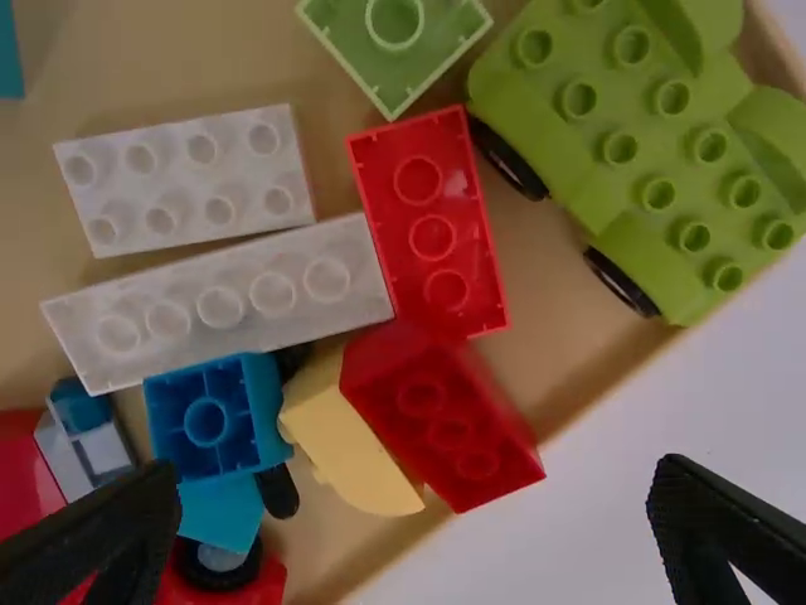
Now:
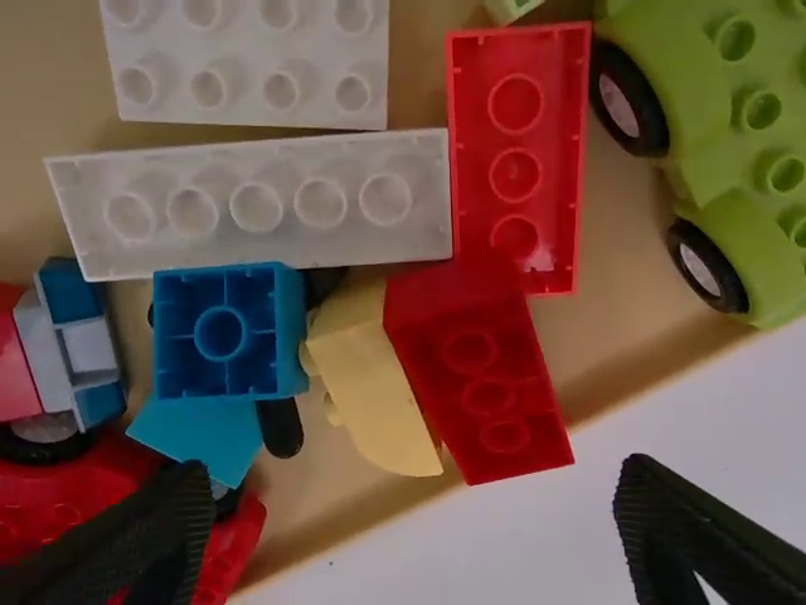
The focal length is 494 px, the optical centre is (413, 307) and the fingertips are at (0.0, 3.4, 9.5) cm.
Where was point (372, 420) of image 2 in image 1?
[351, 473]
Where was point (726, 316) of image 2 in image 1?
[652, 321]
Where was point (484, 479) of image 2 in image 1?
[469, 506]
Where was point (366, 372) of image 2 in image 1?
[336, 432]
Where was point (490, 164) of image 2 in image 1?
[408, 233]
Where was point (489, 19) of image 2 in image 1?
[382, 115]
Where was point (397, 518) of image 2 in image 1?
[403, 556]
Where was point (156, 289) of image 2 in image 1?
[147, 394]
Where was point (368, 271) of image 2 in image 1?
[328, 341]
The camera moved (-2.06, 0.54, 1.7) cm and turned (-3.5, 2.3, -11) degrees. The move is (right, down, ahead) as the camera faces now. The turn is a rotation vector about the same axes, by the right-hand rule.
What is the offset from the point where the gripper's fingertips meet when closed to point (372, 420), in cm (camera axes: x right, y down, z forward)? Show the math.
Match in image 1: (351, 473)
Lens distortion: small
Corrected for the turn = (351, 473) rotated by (3.5, -2.3, 11) degrees = (305, 425)
Shift in x = 305 - 372 = -67 px
Pixels from centre = 305 - 413 = -108 px
Depth = (focal length * move right - pixels from centre * move ahead) / shift = (494 * (-2.06) - (-108) * 1.7) / (-67) = (-1017.64 - (-183.6)) / (-67) = -834.04 / (-67) = 12.4 cm
Right of the camera = (x - centre x) * depth / focal length = (372 - 413) * 12.4 / 494 = -1.0 cm
Down from the camera = (y - centre y) * depth / focal length = (420 - 307) * 12.4 / 494 = 2.8 cm
From the fingertips = (right, down, depth) - fingertips = (-1.0, 2.8, 12.4) - (0.0, 3.4, 9.5) = (-1.0, -0.6, 2.9) cm
If I closed now, would that point be between the fingertips? no
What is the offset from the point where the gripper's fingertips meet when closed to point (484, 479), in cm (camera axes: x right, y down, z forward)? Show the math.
Match in image 1: (469, 506)
Lens distortion: small
Corrected for the turn = (469, 506) rotated by (3.5, -2.3, 11) degrees = (413, 476)
Shift in x = 413 - 484 = -71 px
Pixels from centre = 413 - 413 = 0 px
Depth = (focal length * move right - pixels from centre * move ahead) / shift = (494 * (-2.06) - 0 * 1.7) / (-71) = (-1017.64 - 0) / (-71) = -1017.64 / (-71) = 14.3 cm
Right of the camera = (x - centre x) * depth / focal length = (484 - 413) * 14.3 / 494 = 2.1 cm
Down from the camera = (y - centre y) * depth / focal length = (479 - 307) * 14.3 / 494 = 5.0 cm
From the fingertips = (right, down, depth) - fingertips = (2.1, 5.0, 14.3) - (0.0, 3.4, 9.5) = (2.1, 1.6, 4.8) cm
If I closed now, would that point be between the fingertips? no
